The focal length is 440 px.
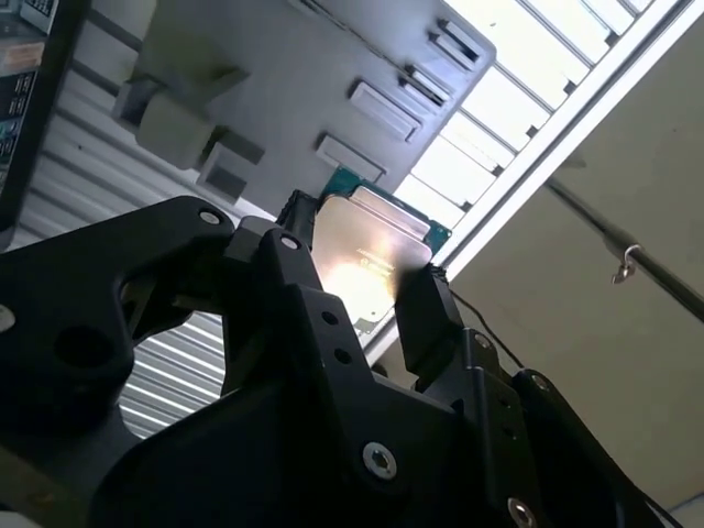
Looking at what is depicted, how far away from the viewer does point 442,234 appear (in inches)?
5.67

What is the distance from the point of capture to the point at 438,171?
1.203 ft

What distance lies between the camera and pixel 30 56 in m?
0.29

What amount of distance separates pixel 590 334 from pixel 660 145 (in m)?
0.65

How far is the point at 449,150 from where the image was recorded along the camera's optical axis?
35.8 cm

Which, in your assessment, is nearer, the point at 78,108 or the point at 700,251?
the point at 78,108

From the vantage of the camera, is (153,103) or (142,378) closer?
(153,103)

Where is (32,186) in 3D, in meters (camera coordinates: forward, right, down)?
(0.368, -0.272, -0.065)

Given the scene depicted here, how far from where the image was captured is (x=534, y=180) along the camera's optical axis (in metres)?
0.37

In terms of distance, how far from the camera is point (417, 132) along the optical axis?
0.34 metres

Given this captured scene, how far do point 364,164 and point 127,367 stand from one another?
0.992 feet

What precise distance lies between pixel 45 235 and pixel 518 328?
1.40m

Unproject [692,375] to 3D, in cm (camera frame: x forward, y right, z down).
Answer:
(159.2, 126.2, 41.7)

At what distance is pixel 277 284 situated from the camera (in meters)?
0.09

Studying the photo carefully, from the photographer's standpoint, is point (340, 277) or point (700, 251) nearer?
point (340, 277)

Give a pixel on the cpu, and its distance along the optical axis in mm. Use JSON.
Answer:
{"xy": [367, 249], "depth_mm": 144}

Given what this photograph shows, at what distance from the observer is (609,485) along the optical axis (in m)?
0.08

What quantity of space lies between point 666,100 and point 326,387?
1408 mm
